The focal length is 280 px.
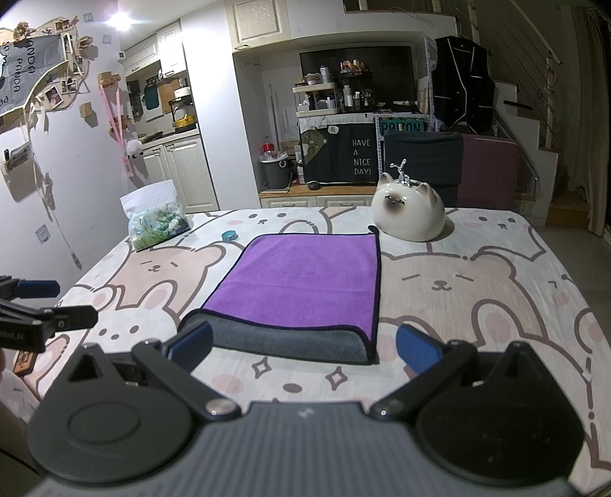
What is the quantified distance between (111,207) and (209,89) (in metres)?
1.48

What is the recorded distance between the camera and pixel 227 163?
2.30 metres

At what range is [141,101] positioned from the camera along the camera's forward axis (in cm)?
256.2

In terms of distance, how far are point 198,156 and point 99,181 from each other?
152.3cm

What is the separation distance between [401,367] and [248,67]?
8.225 feet

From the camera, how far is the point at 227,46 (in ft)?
5.54

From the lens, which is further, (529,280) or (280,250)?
(280,250)

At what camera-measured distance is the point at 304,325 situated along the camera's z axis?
1.371ft

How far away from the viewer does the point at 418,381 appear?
0.07 metres

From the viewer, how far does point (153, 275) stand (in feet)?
1.97

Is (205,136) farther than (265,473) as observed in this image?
Yes

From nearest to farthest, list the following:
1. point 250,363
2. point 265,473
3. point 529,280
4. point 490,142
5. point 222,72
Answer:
1. point 265,473
2. point 250,363
3. point 529,280
4. point 490,142
5. point 222,72

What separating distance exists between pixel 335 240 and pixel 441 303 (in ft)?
0.89

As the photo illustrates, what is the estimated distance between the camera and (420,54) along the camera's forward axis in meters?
1.61

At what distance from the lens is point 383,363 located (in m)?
0.34

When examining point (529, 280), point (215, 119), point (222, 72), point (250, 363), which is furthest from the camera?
point (215, 119)

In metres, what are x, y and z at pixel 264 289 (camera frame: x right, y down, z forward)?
(-0.072, 0.052, 0.499)

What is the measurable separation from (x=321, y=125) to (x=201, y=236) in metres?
1.72

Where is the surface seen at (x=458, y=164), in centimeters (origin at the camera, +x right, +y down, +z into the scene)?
(72.4, -45.2, 115.6)

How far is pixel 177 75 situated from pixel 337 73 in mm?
1494

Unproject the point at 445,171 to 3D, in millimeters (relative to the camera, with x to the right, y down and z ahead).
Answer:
(665, -423, 1184)

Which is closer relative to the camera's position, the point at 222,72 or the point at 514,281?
the point at 514,281

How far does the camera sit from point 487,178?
1.63 metres
